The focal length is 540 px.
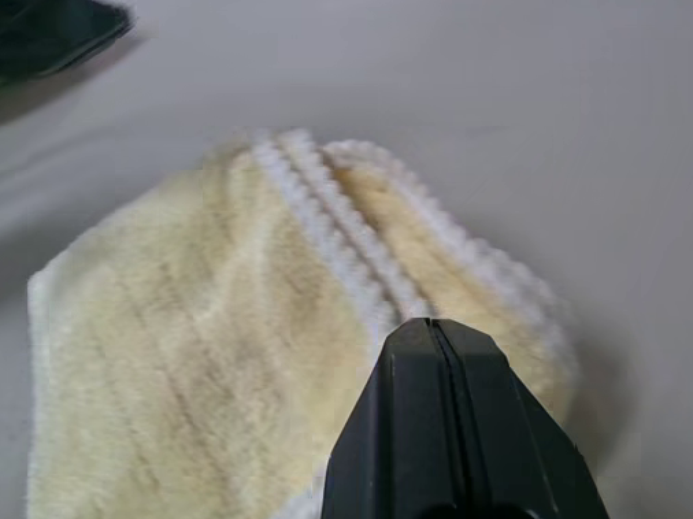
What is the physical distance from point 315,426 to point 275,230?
6.1 cm

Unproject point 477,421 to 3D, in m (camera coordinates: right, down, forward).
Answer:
(0.016, 0.020, 0.064)

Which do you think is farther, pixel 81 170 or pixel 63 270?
pixel 81 170

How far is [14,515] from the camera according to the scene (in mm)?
164

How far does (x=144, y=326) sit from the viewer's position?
17.4cm

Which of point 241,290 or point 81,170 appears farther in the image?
point 81,170

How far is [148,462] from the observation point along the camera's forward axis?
14.3 centimetres

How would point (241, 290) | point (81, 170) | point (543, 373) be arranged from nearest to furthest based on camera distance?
point (543, 373)
point (241, 290)
point (81, 170)

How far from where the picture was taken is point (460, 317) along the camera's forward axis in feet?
0.455

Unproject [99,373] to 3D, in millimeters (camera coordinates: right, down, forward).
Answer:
(-77, 36, 170)

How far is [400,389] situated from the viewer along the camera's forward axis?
69mm

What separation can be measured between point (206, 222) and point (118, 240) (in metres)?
0.036

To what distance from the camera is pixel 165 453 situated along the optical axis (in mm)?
142

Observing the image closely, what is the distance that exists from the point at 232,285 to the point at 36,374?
74 millimetres

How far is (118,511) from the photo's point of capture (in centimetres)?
13.8

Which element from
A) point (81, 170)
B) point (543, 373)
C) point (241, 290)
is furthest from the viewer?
point (81, 170)

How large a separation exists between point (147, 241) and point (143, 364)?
49mm

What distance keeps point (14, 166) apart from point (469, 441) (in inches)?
13.18

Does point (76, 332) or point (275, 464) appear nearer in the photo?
point (275, 464)

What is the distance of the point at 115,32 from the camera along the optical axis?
6.73 inches

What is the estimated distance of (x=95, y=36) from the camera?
0.540 ft

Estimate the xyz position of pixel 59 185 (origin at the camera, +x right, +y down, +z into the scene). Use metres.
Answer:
(-0.152, -0.039, 0.293)

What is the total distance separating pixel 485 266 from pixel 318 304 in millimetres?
48
